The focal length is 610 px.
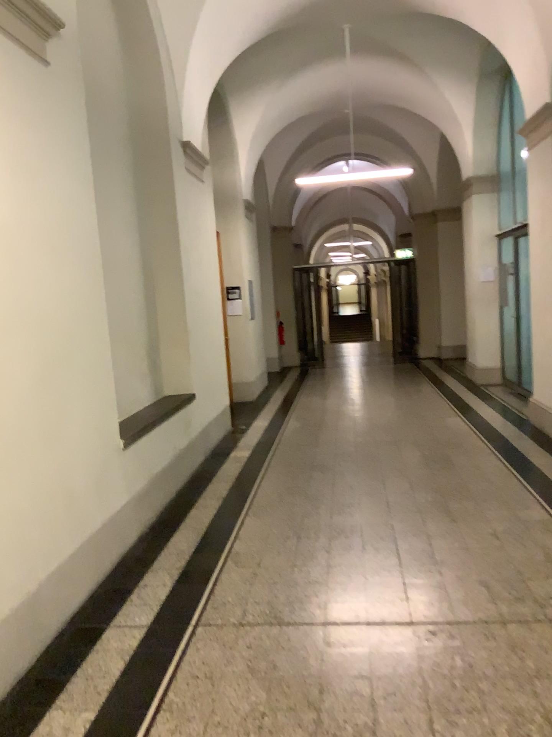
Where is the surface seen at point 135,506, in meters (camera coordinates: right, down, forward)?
(-0.93, 0.97, 4.05)

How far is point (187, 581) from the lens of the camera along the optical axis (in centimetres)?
338

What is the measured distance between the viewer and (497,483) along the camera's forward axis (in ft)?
15.1

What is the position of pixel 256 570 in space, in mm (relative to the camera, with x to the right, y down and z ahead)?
(-107, 1183, 3449)

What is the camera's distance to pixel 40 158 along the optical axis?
9.76ft

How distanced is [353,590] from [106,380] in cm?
188

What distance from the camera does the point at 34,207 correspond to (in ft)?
9.50

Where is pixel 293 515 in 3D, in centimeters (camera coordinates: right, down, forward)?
(13, 108, 425)

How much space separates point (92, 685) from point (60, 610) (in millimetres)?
567

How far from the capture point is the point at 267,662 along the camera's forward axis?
257 cm

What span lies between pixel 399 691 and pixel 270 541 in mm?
1595

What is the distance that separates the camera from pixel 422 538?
3709 mm

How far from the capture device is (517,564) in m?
3.28

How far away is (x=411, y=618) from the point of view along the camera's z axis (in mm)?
2812

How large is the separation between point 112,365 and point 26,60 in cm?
210

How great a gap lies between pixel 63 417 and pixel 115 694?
51.8 inches

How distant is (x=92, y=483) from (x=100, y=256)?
1.73m

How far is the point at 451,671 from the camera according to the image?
2420 mm
